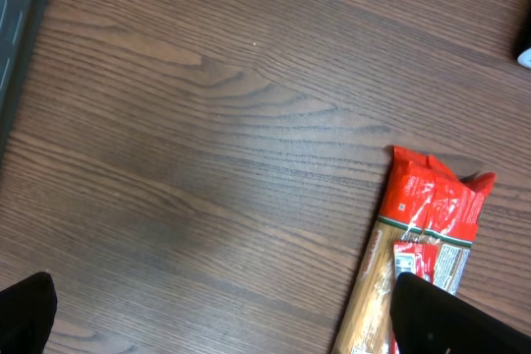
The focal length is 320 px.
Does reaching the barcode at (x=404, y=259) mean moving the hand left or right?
right

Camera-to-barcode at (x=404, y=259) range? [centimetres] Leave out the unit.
26.9

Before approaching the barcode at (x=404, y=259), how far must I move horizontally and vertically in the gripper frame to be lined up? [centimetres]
right: 15.8, then down: 10.8

